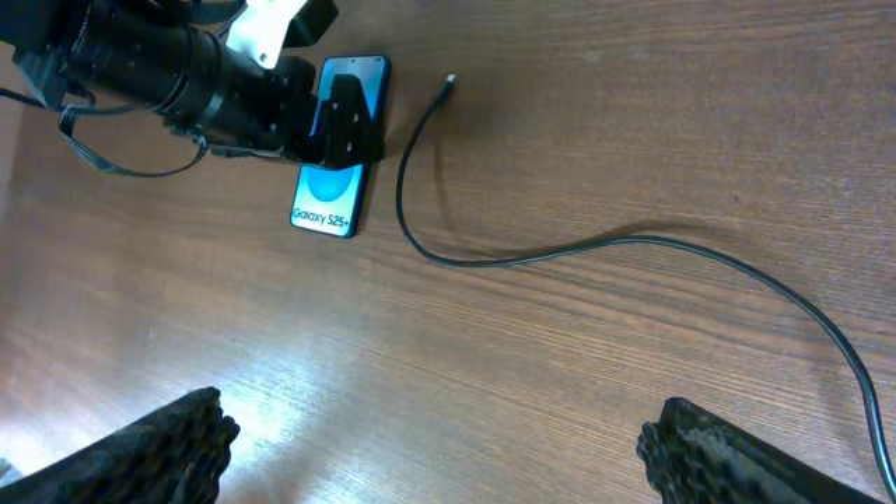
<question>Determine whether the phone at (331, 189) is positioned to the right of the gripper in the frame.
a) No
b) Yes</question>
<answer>a</answer>
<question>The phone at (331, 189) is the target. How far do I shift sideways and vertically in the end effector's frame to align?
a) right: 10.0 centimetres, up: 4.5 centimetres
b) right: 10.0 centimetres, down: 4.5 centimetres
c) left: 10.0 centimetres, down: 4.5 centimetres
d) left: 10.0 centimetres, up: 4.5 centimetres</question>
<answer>c</answer>
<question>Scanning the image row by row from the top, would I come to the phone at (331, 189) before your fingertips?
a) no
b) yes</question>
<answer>b</answer>
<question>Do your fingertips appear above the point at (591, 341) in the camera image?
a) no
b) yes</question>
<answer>a</answer>
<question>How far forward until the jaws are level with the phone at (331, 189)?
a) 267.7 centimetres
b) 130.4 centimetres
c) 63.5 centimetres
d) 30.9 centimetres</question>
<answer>d</answer>
